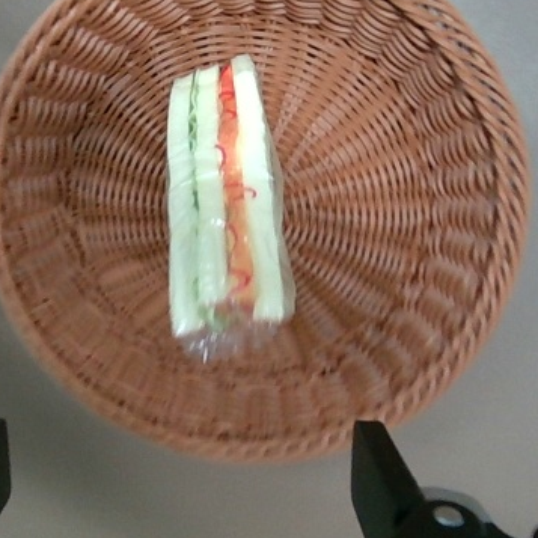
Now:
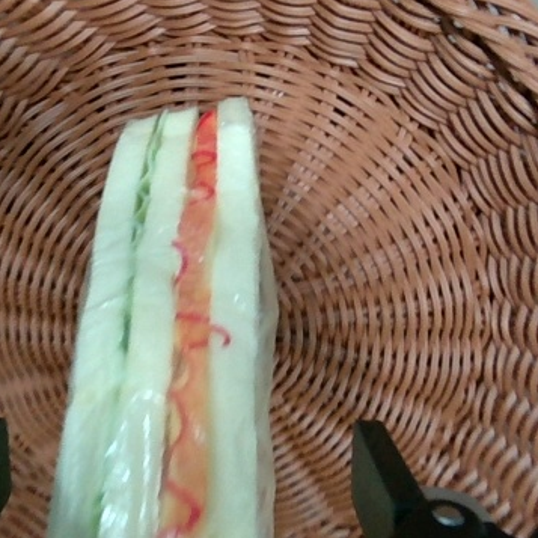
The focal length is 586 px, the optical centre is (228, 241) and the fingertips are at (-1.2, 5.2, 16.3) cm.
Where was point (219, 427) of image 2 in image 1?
[256, 236]
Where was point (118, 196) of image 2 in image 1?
[177, 126]
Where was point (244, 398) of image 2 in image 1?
[268, 221]
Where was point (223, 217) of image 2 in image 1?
[243, 127]
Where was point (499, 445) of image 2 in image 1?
[445, 264]
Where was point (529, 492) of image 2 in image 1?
[464, 288]
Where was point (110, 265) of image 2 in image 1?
[180, 164]
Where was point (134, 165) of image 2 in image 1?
[184, 106]
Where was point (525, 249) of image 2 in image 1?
[443, 130]
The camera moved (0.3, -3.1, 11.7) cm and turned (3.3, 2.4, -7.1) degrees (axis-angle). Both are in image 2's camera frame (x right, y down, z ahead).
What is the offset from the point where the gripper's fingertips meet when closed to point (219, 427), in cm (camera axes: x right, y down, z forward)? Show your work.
In image 1: (256, 236)
Lens distortion: small
Without the rotation = (256, 236) rotated by (-3.3, -2.4, 7.1) degrees = (230, 272)
Parallax in y = 272 − 427 = -155 px
Pixels from centre = 272 − 241 = 31 px
Depth = (focal length × move down − pixels from centre × move ahead) ÷ parallax = (586 × (-3.1) − 31 × 11.7) ÷ (-155) = (-1816.6 − 362.7) ÷ (-155) = -2179.3 ÷ (-155) = 14.1 cm
Right of the camera = (x − centre x) × depth ÷ focal length = (219 − 228) × 14.1 ÷ 586 = -0.2 cm
Down from the camera = (y − centre y) × depth ÷ focal length = (427 − 241) × 14.1 ÷ 586 = 4.5 cm
From the fingertips = (right, down, depth) − fingertips = (-0.2, 4.5, 14.1) − (-1.2, 5.2, 16.3) = (1.0, -0.7, -2.2) cm
Between the fingers? maybe
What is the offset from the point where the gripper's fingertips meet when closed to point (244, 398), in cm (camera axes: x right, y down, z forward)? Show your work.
In image 1: (268, 221)
Lens distortion: small
Without the rotation = (268, 221) rotated by (-3.3, -2.4, 7.1) degrees = (244, 258)
Parallax in y = 258 − 398 = -140 px
Pixels from centre = 258 − 241 = 17 px
Depth = (focal length × move down − pixels from centre × move ahead) ÷ parallax = (586 × (-3.1) − 17 × 11.7) ÷ (-140) = (-1816.6 − 198.9) ÷ (-140) = -2015.5 ÷ (-140) = 14.4 cm
Right of the camera = (x − centre x) × depth ÷ focal length = (244 − 228) × 14.4 ÷ 586 = 0.4 cm
Down from the camera = (y − centre y) × depth ÷ focal length = (398 − 241) × 14.4 ÷ 586 = 3.9 cm
From the fingertips = (right, down, depth) − fingertips = (0.4, 3.9, 14.4) − (-1.2, 5.2, 16.3) = (1.6, -1.3, -1.9) cm
Between the fingers? maybe
